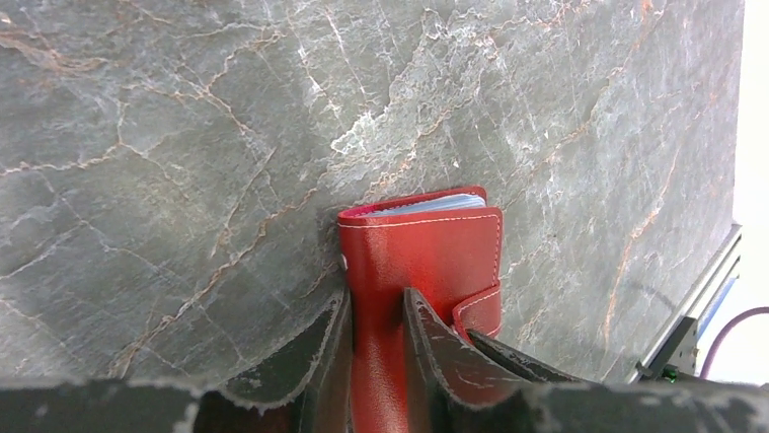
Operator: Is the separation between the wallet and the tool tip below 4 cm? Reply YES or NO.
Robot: YES
